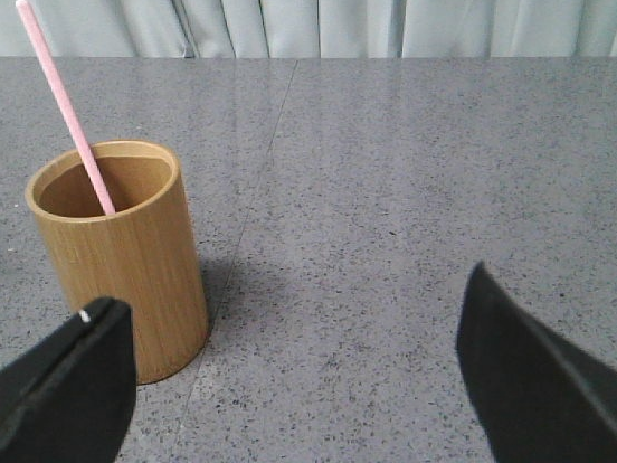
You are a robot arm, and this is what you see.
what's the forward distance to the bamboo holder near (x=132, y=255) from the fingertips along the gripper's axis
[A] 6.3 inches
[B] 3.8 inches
A
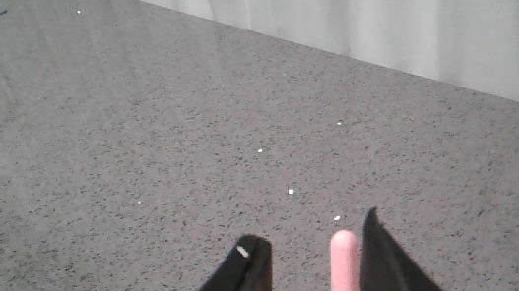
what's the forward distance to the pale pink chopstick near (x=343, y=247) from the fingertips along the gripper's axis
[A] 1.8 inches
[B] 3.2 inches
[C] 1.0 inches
C
